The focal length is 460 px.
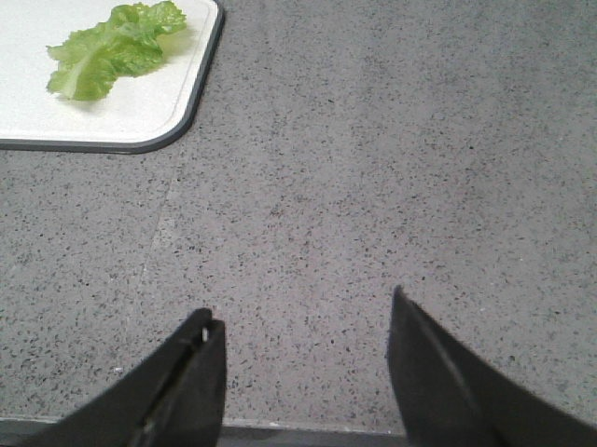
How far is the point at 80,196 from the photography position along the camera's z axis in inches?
13.74

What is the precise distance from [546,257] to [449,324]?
8.6cm

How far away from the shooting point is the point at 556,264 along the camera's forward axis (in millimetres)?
301

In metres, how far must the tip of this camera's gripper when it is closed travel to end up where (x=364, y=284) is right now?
0.185

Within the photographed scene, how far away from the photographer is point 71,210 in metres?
0.341

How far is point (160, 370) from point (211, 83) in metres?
0.380

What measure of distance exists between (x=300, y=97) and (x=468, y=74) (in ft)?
0.513

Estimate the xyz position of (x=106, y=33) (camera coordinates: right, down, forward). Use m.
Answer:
(-0.181, -0.171, 0.444)

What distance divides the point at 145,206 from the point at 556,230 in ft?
0.955

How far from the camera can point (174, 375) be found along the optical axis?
82 mm

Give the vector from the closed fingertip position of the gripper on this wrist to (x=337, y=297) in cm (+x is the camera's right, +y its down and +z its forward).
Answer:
(2.3, 2.2, 17.5)

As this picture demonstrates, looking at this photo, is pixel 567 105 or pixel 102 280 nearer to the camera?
pixel 102 280

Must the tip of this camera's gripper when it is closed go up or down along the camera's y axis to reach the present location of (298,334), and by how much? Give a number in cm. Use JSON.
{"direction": "down", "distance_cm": 4.2}

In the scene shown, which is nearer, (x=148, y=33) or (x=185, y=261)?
(x=185, y=261)

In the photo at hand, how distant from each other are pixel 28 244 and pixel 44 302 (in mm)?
52

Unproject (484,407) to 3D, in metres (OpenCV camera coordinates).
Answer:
(0.028, 0.029, 0.069)

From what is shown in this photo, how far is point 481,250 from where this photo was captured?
309 millimetres

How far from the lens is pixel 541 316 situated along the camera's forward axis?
0.918 ft

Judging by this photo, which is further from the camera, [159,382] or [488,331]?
[488,331]

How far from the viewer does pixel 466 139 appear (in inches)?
14.69

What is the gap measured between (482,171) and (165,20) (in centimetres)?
32.1

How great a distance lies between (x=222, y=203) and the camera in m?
0.341

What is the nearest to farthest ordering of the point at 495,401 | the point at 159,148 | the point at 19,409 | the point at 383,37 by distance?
the point at 495,401 < the point at 19,409 < the point at 159,148 < the point at 383,37

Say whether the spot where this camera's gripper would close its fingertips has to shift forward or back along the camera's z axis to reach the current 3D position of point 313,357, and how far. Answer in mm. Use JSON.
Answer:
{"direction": "forward", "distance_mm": 152}

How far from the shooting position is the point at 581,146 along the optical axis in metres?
0.364

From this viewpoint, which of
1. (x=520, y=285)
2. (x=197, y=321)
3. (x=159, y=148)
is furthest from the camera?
(x=159, y=148)

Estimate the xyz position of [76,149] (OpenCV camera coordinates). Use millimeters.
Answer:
(-178, -52, 376)
